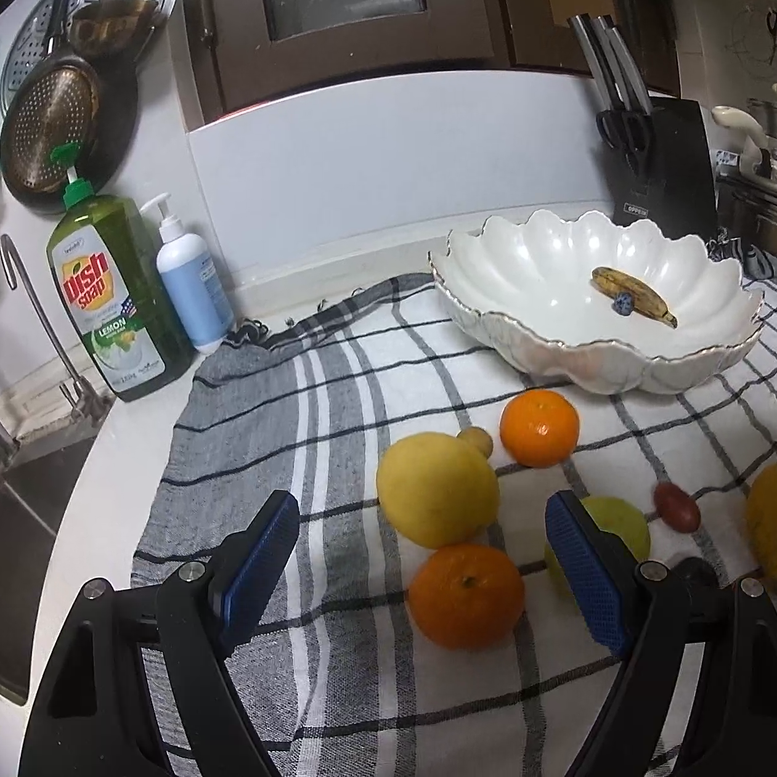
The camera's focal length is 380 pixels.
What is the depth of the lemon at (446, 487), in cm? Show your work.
Actual size ≈ 5.4 cm
Edge pixels: (377, 498), (498, 480)
Size in pixels = √((498 - 377)² + (498 - 480)²) = 122 px
Depth = focal length · actual size / size in pixels = 380 · 5.4 / 122 = 16.8 cm
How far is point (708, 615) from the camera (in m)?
0.054
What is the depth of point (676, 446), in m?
0.200
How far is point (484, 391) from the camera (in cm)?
26.6
